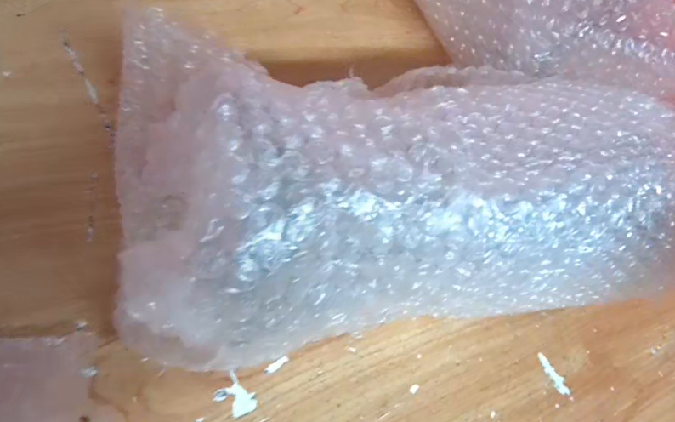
Work out how far the spot at [486, 96] is from the camera's viewpoint.
Approximately 9.9 inches
From the camera, how far is the spot at [588, 225]?
Approximately 8.9 inches
Guess how far the spot at [633, 421] is from the lens.
Approximately 12.2 inches
I want to know how far the spot at [517, 400] is from the spot at [190, 128].
Approximately 8.1 inches
The spot at [100, 341] — depth?
Approximately 9.5 inches
What's the z-distance of the spot at [82, 219] from the camera?
Approximately 10.2 inches
Could you estimate how much farther the spot at [517, 400] is from the camera than the spot at [190, 128]?
Approximately 3.4 inches
